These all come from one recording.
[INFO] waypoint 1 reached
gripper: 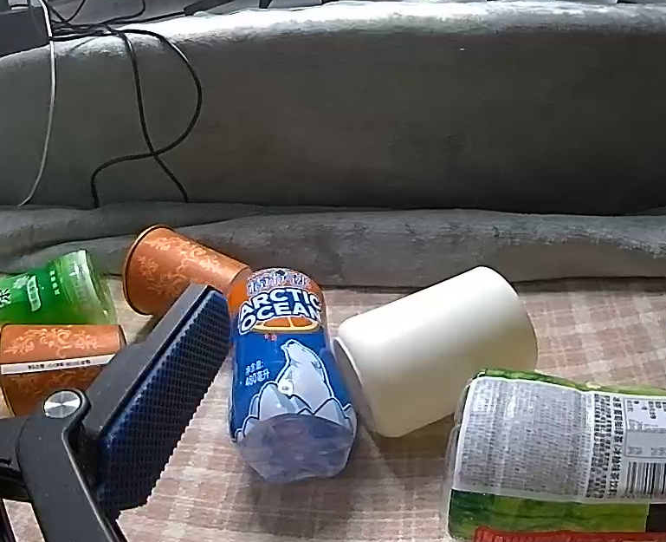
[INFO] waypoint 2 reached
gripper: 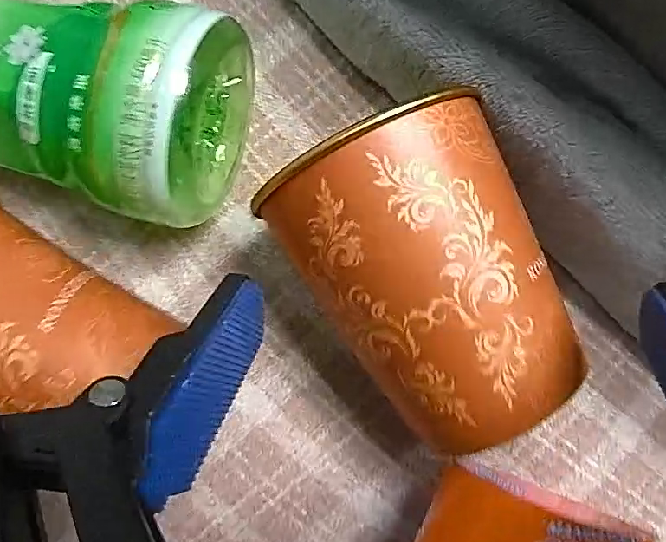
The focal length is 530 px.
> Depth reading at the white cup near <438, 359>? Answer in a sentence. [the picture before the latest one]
It's roughly 262 millimetres from the lens.
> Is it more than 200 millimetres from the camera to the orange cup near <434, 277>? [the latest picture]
No.
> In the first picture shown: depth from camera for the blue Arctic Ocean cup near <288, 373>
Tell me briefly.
Around 259 millimetres.
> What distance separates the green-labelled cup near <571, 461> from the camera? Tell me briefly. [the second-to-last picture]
Close to 179 millimetres.
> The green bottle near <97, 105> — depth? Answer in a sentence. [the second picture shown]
It's 121 millimetres away.
